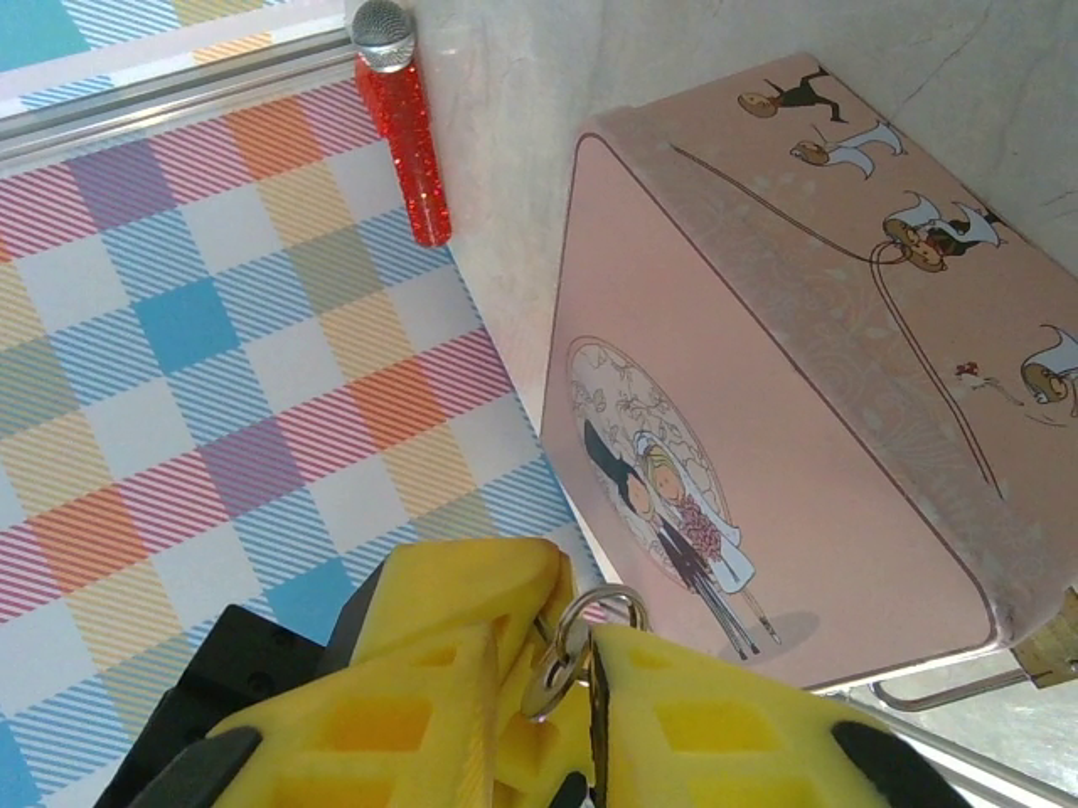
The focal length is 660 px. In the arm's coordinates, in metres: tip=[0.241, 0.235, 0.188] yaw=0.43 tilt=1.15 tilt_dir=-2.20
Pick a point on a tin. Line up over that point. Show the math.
Tin: pixel (792, 440)
Where the gripper would land: (993, 409)
Gap right in the image ≈ -0.031 m
Gap up in the image ≈ -0.051 m
Image right, in the arm's axes = (cos(yaw), sin(yaw)) = (cos(0.43), sin(0.43)) = (0.909, 0.417)
Image up, in the arm's axes = (-sin(yaw), cos(yaw)) = (-0.417, 0.909)
Move = gap right × image right + gap up × image up = -0.031 × (0.909, 0.417) + (-0.051) × (-0.417, 0.909) = (-0.007, -0.059) m
Goal = tip + move = (0.241, 0.235) + (-0.007, -0.059) = (0.234, 0.176) m
Distance to move = √((-0.007)² + (-0.059)²) = 0.059 m
Lined up before moving (within 0.02 m)? 0.059 ≥ 0.02, so no
